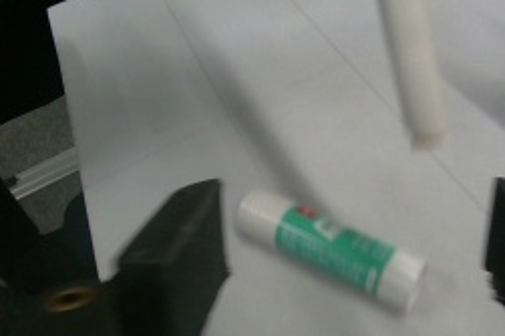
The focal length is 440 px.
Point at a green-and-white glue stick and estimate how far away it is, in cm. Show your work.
Pixel: (330, 250)
Opposite edges: (240, 203), (418, 289)
Apparent size = sqrt((418 - 240)^2 + (289 - 203)^2) = 198 px
Real size: about 9.8 cm
Distance from the camera = focal length * real size / apparent size = 440 * 9.8 / 198 = 21.8 cm
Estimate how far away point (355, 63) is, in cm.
31.0
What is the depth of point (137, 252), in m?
0.070
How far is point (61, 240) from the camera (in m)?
0.349
